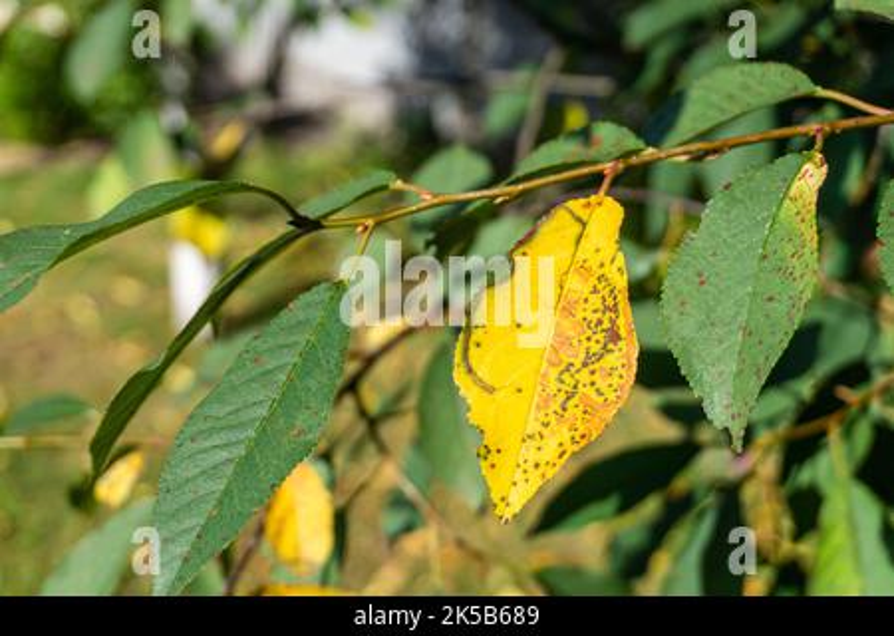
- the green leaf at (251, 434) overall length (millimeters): 84
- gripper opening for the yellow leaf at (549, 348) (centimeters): 4.1
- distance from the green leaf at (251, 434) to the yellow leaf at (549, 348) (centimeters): 7.2
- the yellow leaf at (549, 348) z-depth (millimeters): 402
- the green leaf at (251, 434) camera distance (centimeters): 40.2
